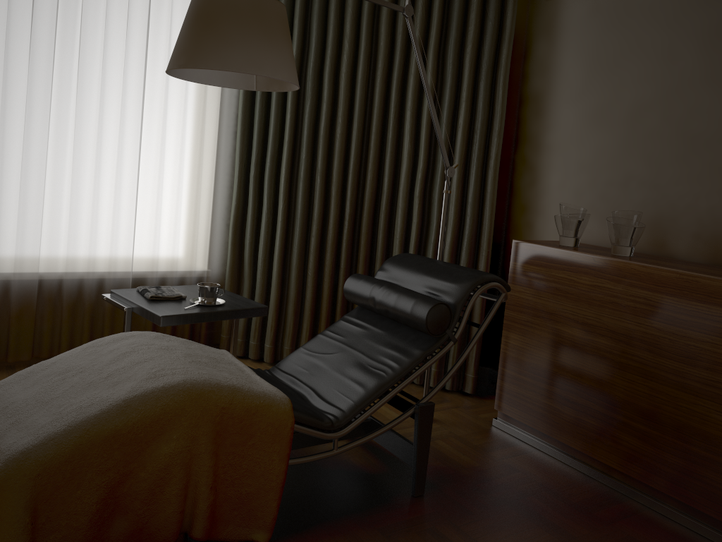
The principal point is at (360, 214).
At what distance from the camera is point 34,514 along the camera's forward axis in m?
1.52

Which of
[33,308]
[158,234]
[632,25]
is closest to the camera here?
[632,25]

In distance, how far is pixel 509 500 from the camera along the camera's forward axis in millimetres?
2281

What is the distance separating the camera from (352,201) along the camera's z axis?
3489 mm

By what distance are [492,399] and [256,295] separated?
1429mm

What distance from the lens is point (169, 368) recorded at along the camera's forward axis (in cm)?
183

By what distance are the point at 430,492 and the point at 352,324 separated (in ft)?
2.31

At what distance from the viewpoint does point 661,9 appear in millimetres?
2813

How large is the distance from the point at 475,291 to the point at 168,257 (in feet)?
6.34

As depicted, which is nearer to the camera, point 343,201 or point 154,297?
point 154,297

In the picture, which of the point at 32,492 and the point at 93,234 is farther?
the point at 93,234

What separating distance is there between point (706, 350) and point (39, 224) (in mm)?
3004

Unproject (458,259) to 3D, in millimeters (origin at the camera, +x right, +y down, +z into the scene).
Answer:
(536, 244, 3419)

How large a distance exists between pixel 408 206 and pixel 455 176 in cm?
32

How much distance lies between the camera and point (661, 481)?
227 centimetres

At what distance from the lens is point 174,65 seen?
198 cm

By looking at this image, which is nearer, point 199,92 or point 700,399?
point 700,399

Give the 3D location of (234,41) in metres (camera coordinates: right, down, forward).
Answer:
(-0.39, -0.54, 1.94)

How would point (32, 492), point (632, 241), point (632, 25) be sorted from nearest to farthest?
point (32, 492) → point (632, 241) → point (632, 25)

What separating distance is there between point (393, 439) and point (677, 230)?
152cm

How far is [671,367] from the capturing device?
226 centimetres

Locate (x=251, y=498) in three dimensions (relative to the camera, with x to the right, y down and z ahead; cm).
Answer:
(-32, 84, 184)

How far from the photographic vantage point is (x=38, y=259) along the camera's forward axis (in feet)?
10.3
